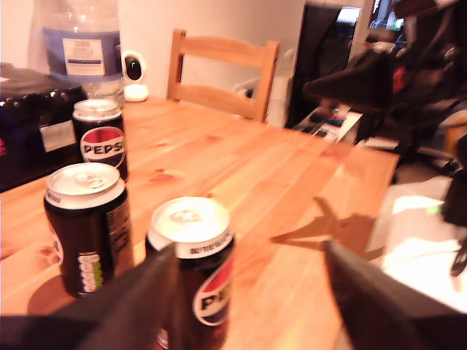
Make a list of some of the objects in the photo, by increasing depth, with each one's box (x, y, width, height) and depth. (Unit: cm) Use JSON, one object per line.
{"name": "black pepsi can", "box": [145, 197, 90, 153], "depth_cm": 22.4}
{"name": "black pepsi can", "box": [44, 163, 90, 135], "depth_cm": 25.4}
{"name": "black pepsi can", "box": [73, 99, 56, 83], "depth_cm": 43.1}
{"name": "black box", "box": [0, 63, 86, 129], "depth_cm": 46.8}
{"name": "large plastic water bottle", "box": [36, 0, 88, 106], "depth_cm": 66.1}
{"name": "white security camera", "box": [123, 51, 26, 51], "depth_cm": 82.6}
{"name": "wooden chair", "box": [167, 30, 112, 92], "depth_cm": 84.1}

